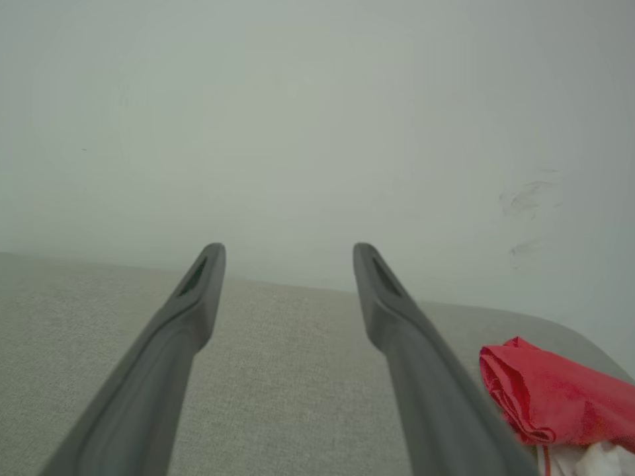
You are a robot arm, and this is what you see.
Estimate how far from the lens the surface at column 587, row 57 is. about 50.7 centimetres
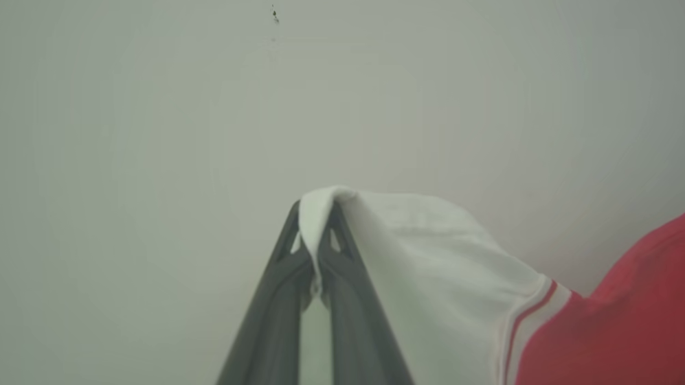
Estimate how far from the lens the surface at column 300, row 121 is. about 28.5 centimetres
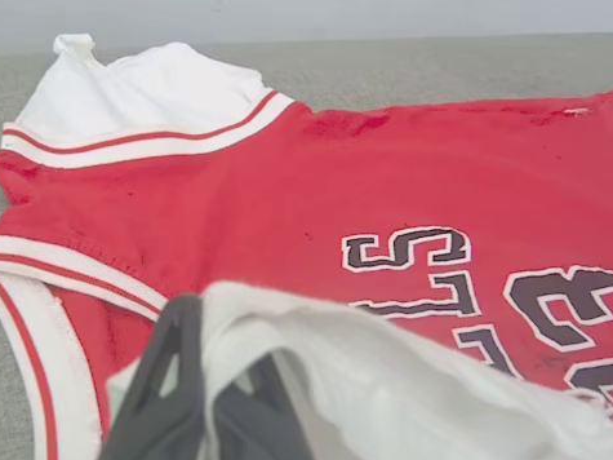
Estimate how far from the lens the surface at column 506, row 21 is. about 82.7 centimetres
